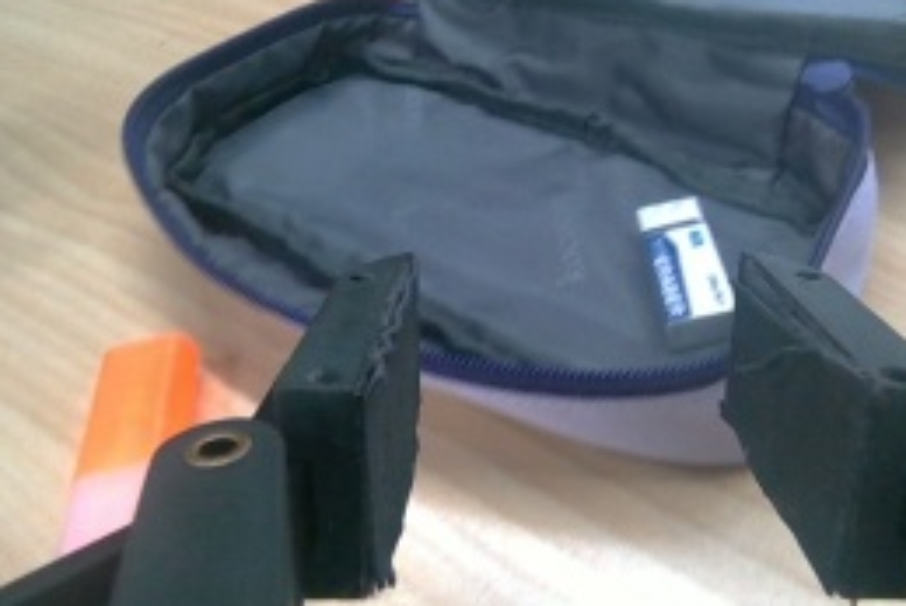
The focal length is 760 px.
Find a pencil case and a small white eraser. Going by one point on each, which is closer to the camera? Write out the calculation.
Pencil case: at (589, 82), depth ~ 26.1 cm
Small white eraser: at (690, 281), depth ~ 19.0 cm
Comparison: 19.0 < 26.1
Closer to the camera: small white eraser
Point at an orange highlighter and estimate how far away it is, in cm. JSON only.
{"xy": [145, 397], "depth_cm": 19.0}
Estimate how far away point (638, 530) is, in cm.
16.7
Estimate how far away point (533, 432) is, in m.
0.187
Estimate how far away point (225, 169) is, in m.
0.253
